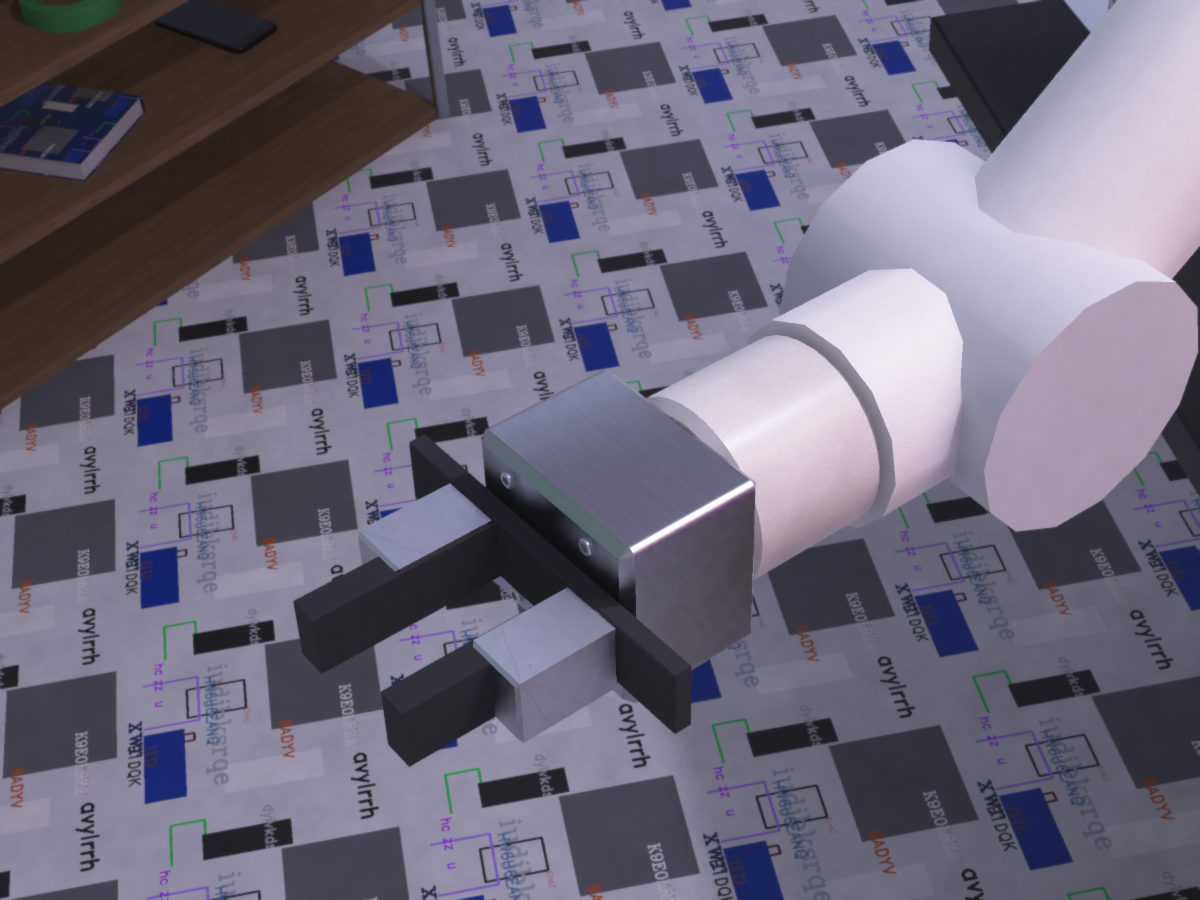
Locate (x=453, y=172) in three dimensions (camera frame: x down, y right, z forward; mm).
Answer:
(-337, -178, 2420)

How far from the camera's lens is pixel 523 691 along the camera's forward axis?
1.607ft

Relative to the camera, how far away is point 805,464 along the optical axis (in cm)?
53.9

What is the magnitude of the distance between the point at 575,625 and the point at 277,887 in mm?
1225

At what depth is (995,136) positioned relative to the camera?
127.3cm

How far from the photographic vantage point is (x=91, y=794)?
5.712 feet

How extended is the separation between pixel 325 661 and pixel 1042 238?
0.236 metres

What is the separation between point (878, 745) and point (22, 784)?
0.750m

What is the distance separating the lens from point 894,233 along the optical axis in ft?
1.930

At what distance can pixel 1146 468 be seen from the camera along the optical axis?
1963mm

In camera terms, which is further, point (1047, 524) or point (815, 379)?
point (1047, 524)

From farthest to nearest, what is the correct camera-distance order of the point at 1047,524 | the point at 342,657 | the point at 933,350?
the point at 1047,524 > the point at 933,350 > the point at 342,657

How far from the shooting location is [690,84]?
253.5cm

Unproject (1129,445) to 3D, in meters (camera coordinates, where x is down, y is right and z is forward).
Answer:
(-0.001, 0.160, 0.603)

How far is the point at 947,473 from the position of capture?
57.8cm

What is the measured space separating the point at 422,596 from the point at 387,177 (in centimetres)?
193.9

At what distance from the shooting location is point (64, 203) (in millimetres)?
2109

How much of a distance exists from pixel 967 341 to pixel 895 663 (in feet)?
4.146

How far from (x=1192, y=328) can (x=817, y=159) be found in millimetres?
1835

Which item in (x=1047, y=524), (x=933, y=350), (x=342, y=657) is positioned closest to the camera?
(x=342, y=657)

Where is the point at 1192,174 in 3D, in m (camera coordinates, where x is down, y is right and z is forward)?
(-0.078, 0.169, 0.568)

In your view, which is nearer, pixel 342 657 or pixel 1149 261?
pixel 342 657
